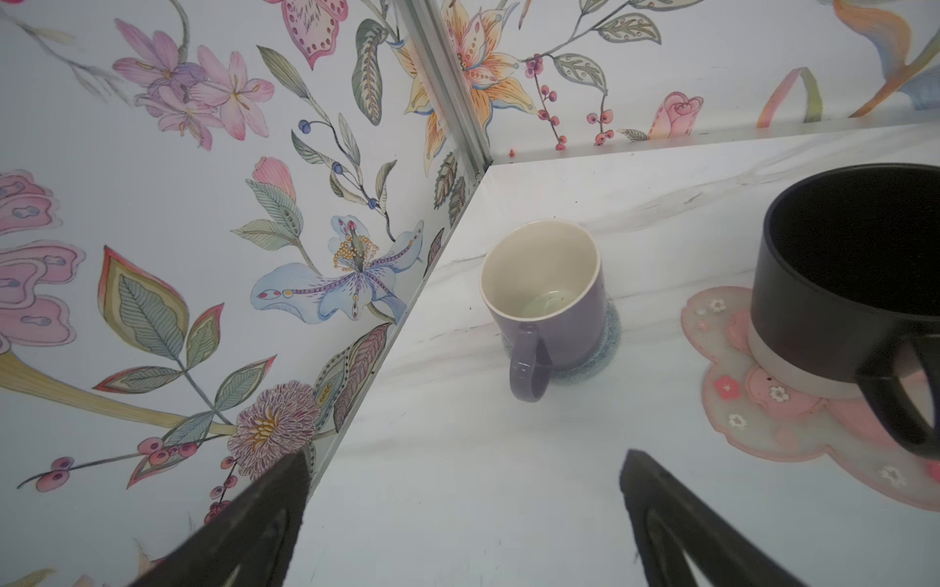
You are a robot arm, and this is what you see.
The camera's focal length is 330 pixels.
How wide is the lavender mug seen at (540,274) from the gripper's point of view? Answer: 0.073 m
Which is the closer of the two, the grey-blue knitted coaster seen at (579,373) or the pink flower coaster seen at (778,422)? Answer: the pink flower coaster
how far the pink flower coaster seen at (778,422) from the lavender mug seen at (540,274) Answer: 0.178 m
Is the lavender mug seen at (540,274) nearer the camera than the black mug seen at (843,333), or is it the reverse? Answer: the black mug
